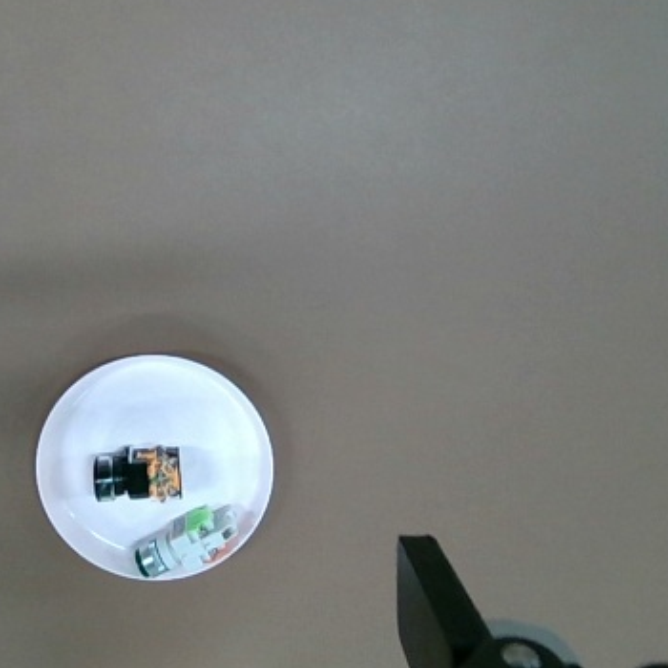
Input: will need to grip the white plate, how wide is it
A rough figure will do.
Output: 0.18 m
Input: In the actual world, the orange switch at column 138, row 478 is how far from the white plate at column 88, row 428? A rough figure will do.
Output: 0.06 m
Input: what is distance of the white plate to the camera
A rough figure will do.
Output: 0.58 m
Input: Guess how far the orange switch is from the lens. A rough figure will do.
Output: 0.56 m
